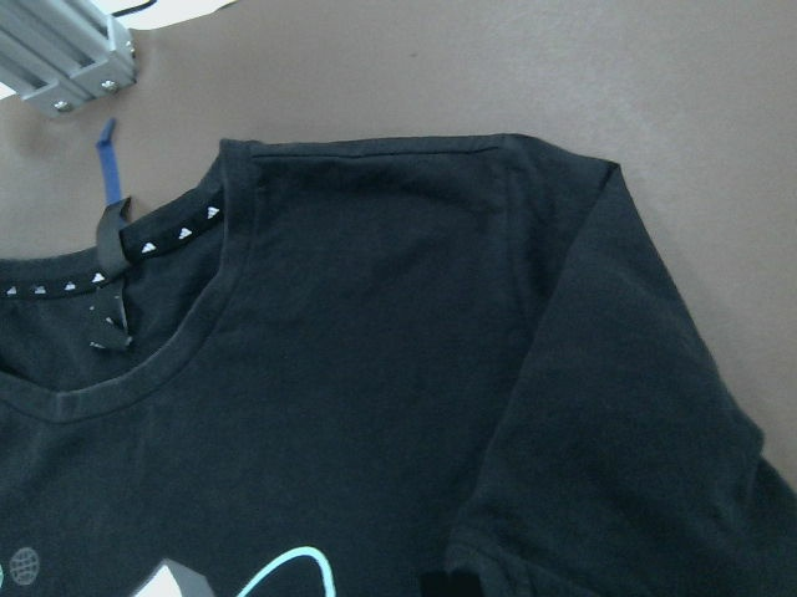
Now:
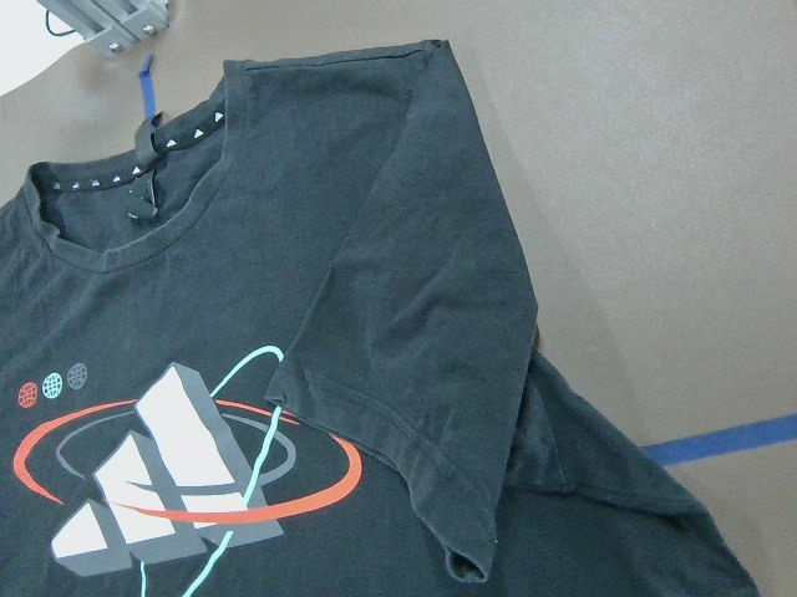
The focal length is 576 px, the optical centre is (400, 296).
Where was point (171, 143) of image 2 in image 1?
[148, 248]
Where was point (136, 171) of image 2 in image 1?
[98, 278]
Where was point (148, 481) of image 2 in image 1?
out of view
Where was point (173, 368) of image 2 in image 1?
[166, 568]
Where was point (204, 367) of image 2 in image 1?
[213, 570]
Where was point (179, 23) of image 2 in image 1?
[151, 79]
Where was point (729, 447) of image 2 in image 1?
out of view
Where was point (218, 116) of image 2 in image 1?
[212, 211]
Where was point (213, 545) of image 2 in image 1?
out of view
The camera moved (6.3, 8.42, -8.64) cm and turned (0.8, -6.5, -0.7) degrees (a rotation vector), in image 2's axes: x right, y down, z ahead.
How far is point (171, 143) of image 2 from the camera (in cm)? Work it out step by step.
Match in image 1: (148, 248)
Lens distortion: small
Without the rotation = (148, 248) rotated by (-0.8, 6.5, 0.7) degrees = (223, 255)
Disparity in y = 255 - 143 = 112 px
Pixels from centre = 255 - 296 = -41 px
Depth = (focal length * move down - pixels from centre * move ahead) / disparity = (576 * 8.42 - (-41) * (-8.64)) / 112 = (4849.92 - 354.24) / 112 = 4495.68 / 112 = 40.1 cm
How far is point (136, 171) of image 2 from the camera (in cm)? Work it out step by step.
Match in image 1: (98, 278)
Lens distortion: small
Without the rotation = (98, 278) rotated by (-0.8, 6.5, 0.7) degrees = (177, 284)
Disparity in y = 284 - 171 = 113 px
Pixels from centre = 284 - 296 = -12 px
Depth = (focal length * move down - pixels from centre * move ahead) / disparity = (576 * 8.42 - (-12) * (-8.64)) / 113 = (4849.92 - 103.68) / 113 = 4746.24 / 113 = 42.0 cm
